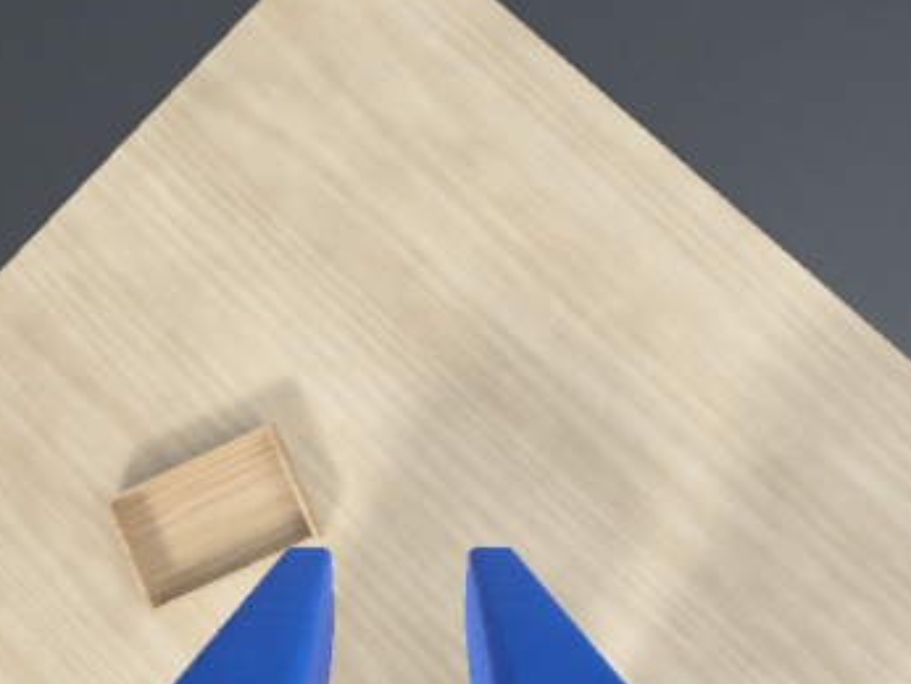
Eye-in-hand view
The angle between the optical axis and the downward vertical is 8°.
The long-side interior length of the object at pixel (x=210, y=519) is 6.2 cm.
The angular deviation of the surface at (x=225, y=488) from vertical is 90°.
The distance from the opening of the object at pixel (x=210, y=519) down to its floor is 0.8 cm.
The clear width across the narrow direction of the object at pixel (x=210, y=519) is 4.1 cm.
